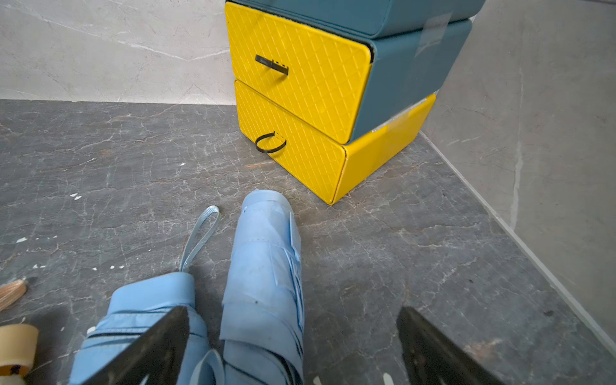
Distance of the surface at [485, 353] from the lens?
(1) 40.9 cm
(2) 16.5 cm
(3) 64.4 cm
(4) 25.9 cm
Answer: 2
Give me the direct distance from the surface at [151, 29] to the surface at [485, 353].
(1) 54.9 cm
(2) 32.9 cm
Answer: 1
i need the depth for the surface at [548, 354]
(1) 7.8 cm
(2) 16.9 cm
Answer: 2
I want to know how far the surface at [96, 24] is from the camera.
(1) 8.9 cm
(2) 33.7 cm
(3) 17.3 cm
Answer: 2
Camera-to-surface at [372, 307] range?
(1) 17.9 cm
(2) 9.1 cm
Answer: 1
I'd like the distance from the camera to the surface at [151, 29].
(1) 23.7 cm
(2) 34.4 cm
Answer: 2
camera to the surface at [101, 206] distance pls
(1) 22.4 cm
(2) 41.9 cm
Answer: 1
